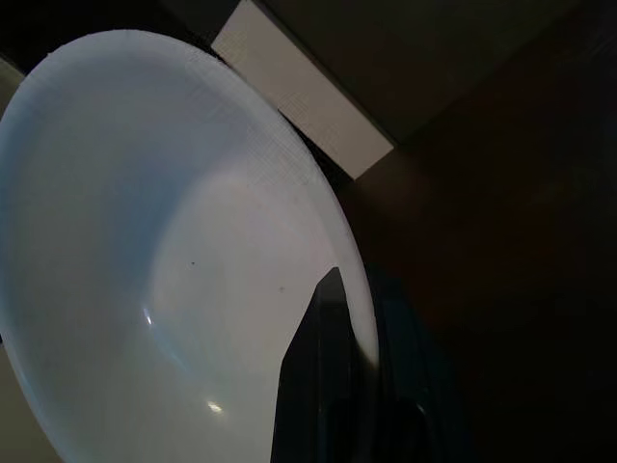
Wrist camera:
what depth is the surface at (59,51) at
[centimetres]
10.2 centimetres
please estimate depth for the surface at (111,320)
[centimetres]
15.2 centimetres
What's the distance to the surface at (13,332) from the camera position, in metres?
0.138 metres
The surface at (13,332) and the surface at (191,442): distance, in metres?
0.074 metres
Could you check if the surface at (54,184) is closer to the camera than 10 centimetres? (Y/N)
N
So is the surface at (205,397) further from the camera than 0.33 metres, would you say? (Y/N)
N
